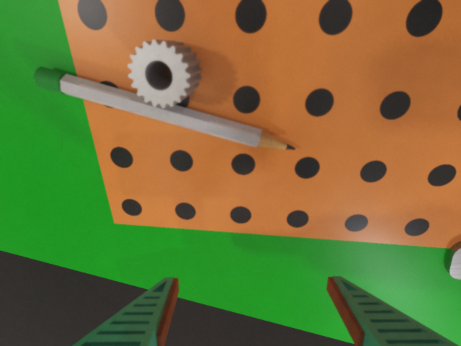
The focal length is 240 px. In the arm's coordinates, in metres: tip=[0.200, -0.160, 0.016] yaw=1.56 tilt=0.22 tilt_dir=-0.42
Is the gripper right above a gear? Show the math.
Gear: pixel (157, 75)
Where the gripper would land: (253, 229)
Gap right in the image ≈ -0.041 m
Gap up in the image ≈ 0.085 m
Image right, in the arm's axes = (cos(yaw), sin(yaw)) = (cos(1.56), sin(1.56)) = (0.011, 1.000)
Image up, in the arm's axes = (-sin(yaw), cos(yaw)) = (-1.000, 0.011)
Move = gap right × image right + gap up × image up = -0.041 × (0.011, 1.000) + 0.085 × (-1.000, 0.011) = (-0.085, -0.040) m
Target = tip + move = (0.200, -0.160) + (-0.085, -0.040) = (0.115, -0.200) m
Length of the move = √((-0.085)² + (-0.040)²) = 0.094 m
Lined up (within 0.02 m)? 0.094 ≥ 0.02, so no
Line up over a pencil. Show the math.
Pencil: pixel (157, 112)
Where the gripper would land: (253, 229)
Gap right in the image ≈ -0.044 m
Gap up in the image ≈ 0.070 m
Image right, in the arm's axes = (cos(yaw), sin(yaw)) = (cos(1.56), sin(1.56)) = (0.011, 1.000)
Image up, in the arm's axes = (-sin(yaw), cos(yaw)) = (-1.000, 0.011)
Move = gap right × image right + gap up × image up = -0.044 × (0.011, 1.000) + 0.070 × (-1.000, 0.011) = (-0.070, -0.043) m
Target = tip + move = (0.200, -0.160) + (-0.070, -0.043) = (0.130, -0.203) m
Length of the move = √((-0.070)² + (-0.043)²) = 0.082 m
Lined up to begin with (within 0.02 m)? 0.082 ≥ 0.02, so no
